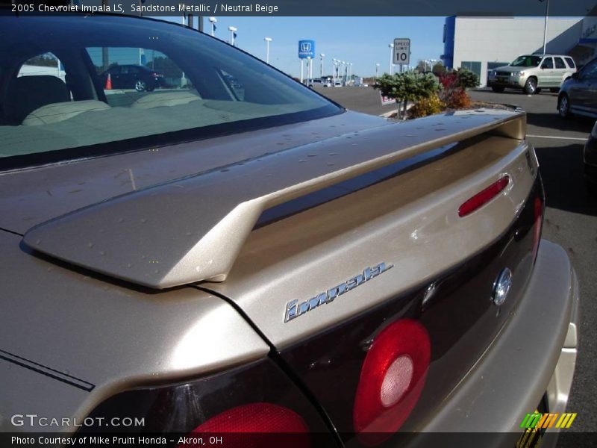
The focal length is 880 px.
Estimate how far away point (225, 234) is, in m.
1.491
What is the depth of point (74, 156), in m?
2.202
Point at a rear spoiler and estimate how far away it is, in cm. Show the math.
Pixel: (236, 202)
Endpoints: (49, 254), (519, 113)
Apparent span = √((519 - 49)² + (254 - 113)²) = 491 px
True span ≈ 88.3 cm
Depth = focal length · true span / apparent span = 880 · 88.3 / 491 = 158.3 cm
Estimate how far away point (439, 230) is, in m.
1.799
